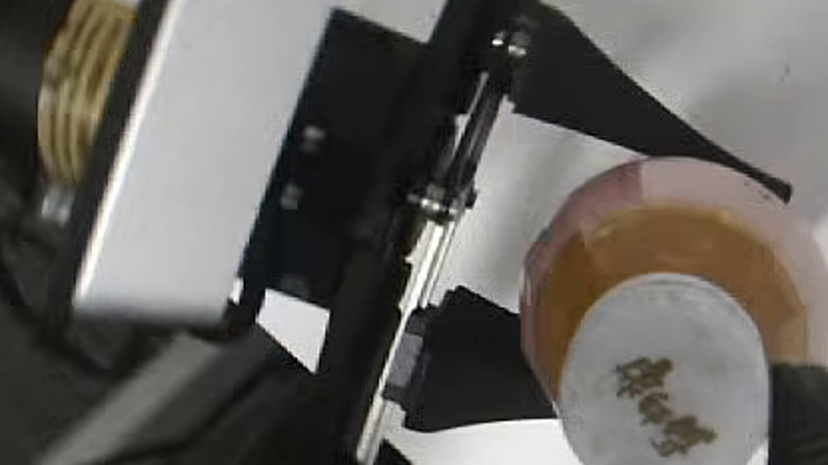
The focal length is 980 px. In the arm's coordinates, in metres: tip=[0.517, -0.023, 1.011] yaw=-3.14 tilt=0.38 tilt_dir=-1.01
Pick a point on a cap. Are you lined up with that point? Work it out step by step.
Cap: pixel (667, 388)
Going straight down, the gripper lands at: (564, 414)
Gap right in the picture ≈ 0.013 m
Gap up in the picture ≈ 0.005 m
Picture right, in the arm's axes = (cos(yaw), sin(yaw)) = (cos(-3.14), sin(-3.14)) = (-1.000, -0.002)
Picture up, in the arm's axes = (-sin(yaw), cos(yaw)) = (0.002, -1.000)
Move = gap right * picture right + gap up * picture up = 0.013 * (-1.000, -0.002) + 0.005 * (0.002, -1.000) = (-0.013, -0.005) m
Goal = tip + move = (0.517, -0.023) + (-0.013, -0.005) = (0.504, -0.028) m
Length of the move = sqrt((-0.013)^2 + (-0.005)^2) = 0.014 m
Lined up (within 0.02 m)? 0.014 < 0.02, so yes
